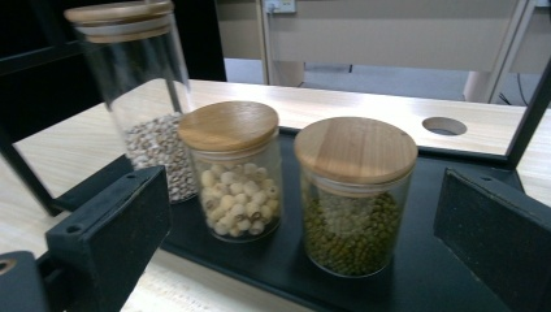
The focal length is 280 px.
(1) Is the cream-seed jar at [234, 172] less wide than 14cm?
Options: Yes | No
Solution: Yes
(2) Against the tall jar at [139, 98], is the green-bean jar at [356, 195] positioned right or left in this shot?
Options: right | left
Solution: right
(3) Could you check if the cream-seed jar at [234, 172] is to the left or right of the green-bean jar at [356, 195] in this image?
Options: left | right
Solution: left
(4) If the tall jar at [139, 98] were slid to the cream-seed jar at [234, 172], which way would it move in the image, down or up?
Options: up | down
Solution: down
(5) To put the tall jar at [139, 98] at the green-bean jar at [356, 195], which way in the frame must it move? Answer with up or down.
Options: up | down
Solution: down
